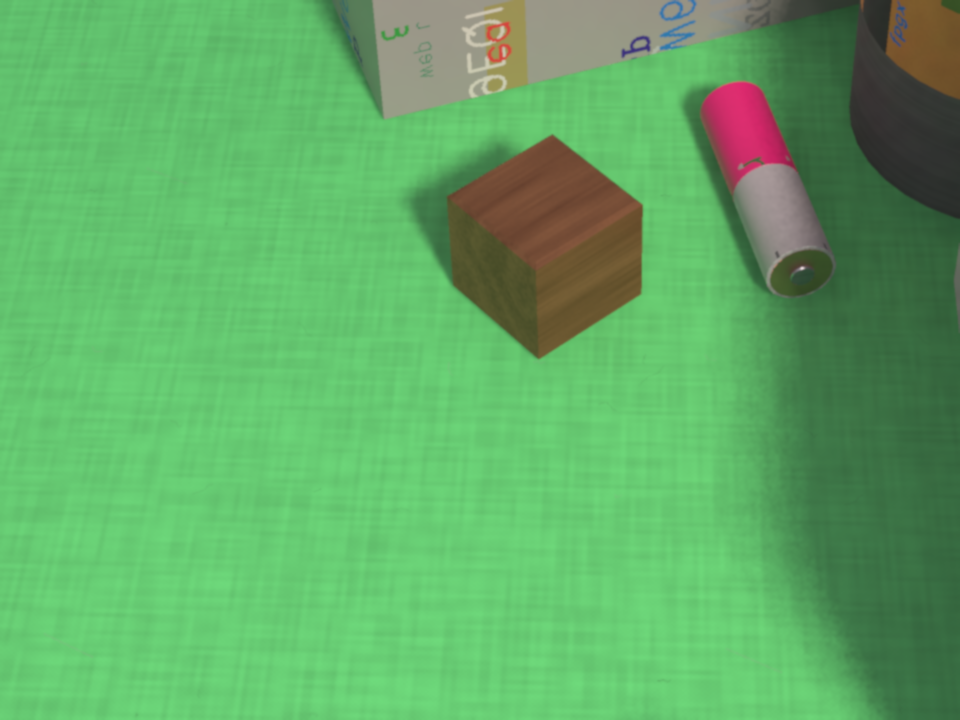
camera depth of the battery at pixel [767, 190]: 59.9 centimetres
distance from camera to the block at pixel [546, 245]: 56.5 centimetres
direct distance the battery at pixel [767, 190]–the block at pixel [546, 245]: 6.9 centimetres
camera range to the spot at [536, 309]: 57.1 centimetres
